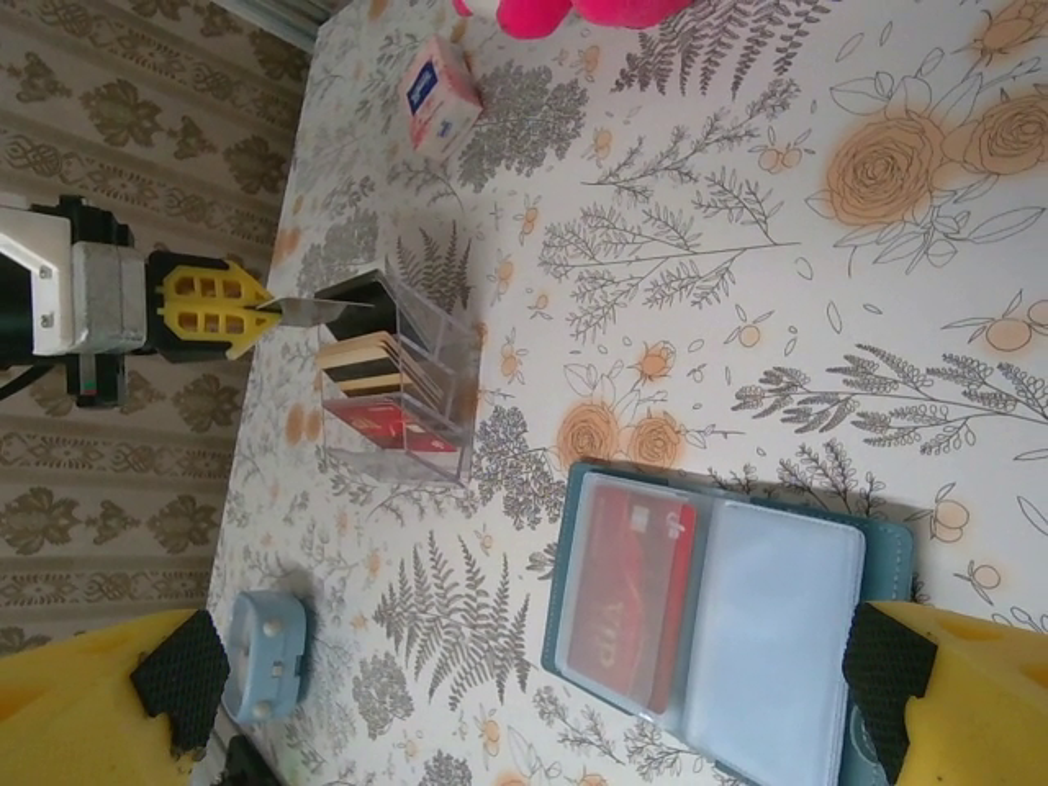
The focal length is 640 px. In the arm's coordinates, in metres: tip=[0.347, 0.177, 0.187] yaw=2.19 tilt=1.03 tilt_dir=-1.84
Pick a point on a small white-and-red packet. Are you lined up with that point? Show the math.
Small white-and-red packet: at (442, 102)
Going straight down, the gripper lands at: (919, 599)
Gap right in the image ≈ -0.221 m
Gap up in the image ≈ 0.319 m
Image right, in the arm's axes = (cos(yaw), sin(yaw)) = (cos(2.19), sin(2.19)) = (-0.580, 0.814)
Image up, in the arm's axes = (-sin(yaw), cos(yaw)) = (-0.814, -0.580)
Move = gap right × image right + gap up × image up = -0.221 × (-0.580, 0.814) + 0.319 × (-0.814, -0.580) = (-0.131, -0.365) m
Goal = tip + move = (0.347, 0.177) + (-0.131, -0.365) = (0.216, -0.188) m
Length of the move = √((-0.131)² + (-0.365)²) = 0.388 m
Lined up (within 0.02 m)? 0.388 ≥ 0.02, so no
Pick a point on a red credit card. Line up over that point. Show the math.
Red credit card: at (642, 531)
Going straight down, the gripper lands at: (919, 599)
Gap right in the image ≈ -0.100 m
Gap up in the image ≈ 0.029 m
Image right, in the arm's axes = (cos(yaw), sin(yaw)) = (cos(2.19), sin(2.19)) = (-0.580, 0.814)
Image up, in the arm's axes = (-sin(yaw), cos(yaw)) = (-0.814, -0.580)
Move = gap right × image right + gap up × image up = -0.100 × (-0.580, 0.814) + 0.029 × (-0.814, -0.580) = (0.034, -0.098) m
Goal = tip + move = (0.347, 0.177) + (0.034, -0.098) = (0.381, 0.079) m
Length of the move = √(0.034² + (-0.098)²) = 0.104 m
Lined up before the move (within 0.02 m)? 0.104 ≥ 0.02, so no
